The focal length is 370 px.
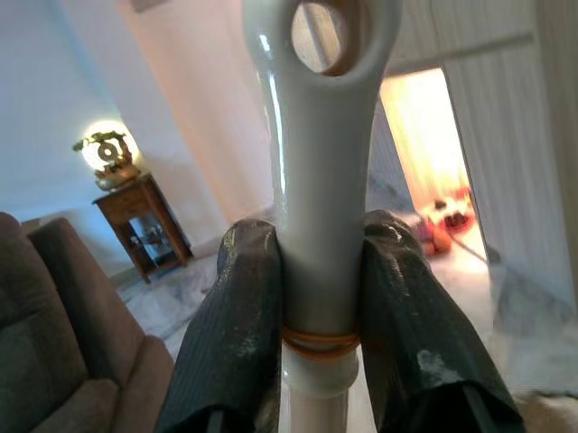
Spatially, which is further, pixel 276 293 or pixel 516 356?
pixel 516 356

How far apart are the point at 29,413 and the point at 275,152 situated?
3.238ft

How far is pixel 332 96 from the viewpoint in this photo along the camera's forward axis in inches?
2.53

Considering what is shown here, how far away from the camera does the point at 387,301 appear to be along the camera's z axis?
65 mm

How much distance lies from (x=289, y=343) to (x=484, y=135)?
1252 mm

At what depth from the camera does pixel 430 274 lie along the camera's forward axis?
0.228 ft

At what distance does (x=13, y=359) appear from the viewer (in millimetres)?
770

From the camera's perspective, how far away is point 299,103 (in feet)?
0.215

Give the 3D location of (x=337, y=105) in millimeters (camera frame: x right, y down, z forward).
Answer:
(8, -19, 65)

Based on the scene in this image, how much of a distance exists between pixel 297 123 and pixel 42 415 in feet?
3.239

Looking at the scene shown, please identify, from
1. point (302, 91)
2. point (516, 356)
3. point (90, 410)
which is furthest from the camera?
point (516, 356)

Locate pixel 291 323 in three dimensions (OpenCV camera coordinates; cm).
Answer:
(0.0, 2.6, 8.7)

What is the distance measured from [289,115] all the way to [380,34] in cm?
2.2

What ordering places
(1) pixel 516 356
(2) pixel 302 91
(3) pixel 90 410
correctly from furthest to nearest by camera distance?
(1) pixel 516 356, (3) pixel 90 410, (2) pixel 302 91

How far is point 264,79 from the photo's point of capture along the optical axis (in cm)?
6.8

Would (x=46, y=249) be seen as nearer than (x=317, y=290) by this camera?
No

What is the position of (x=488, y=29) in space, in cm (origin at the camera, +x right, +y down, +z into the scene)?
(51.3, -47.8, 93.9)

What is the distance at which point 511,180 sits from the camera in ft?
3.586

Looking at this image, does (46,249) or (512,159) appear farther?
(512,159)

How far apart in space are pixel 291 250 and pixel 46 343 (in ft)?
3.009

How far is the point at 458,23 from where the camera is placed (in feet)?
3.464

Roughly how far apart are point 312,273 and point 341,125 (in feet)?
0.106

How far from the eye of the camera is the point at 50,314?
31.26 inches
